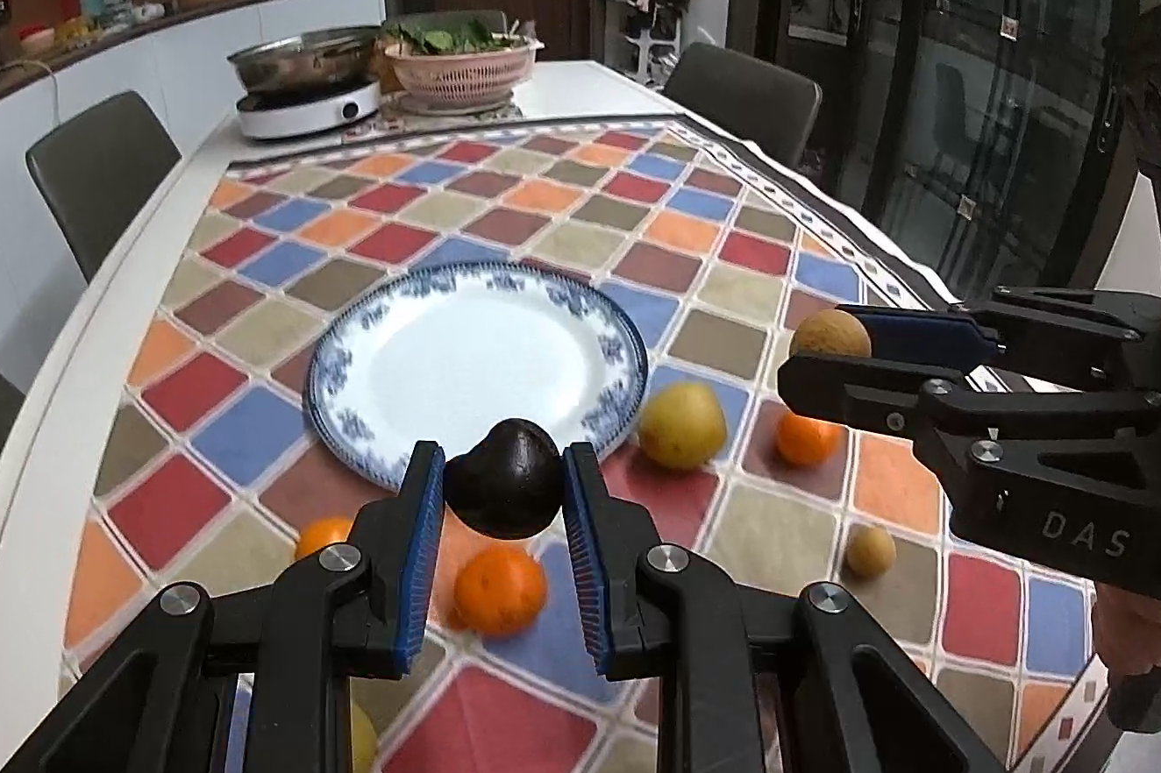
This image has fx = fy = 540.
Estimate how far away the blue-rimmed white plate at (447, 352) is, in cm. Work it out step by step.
Physical size: about 22.0 cm
Opposite edges: (305, 395), (641, 341)
Size in pixels = sqrt((641 - 305)^2 + (395 - 341)^2) = 340 px
Depth = focal length * physical size / size in pixels = 540 * 22.0 / 340 = 34.9 cm
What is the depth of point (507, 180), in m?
0.601
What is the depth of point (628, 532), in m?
0.088
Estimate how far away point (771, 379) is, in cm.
33.7
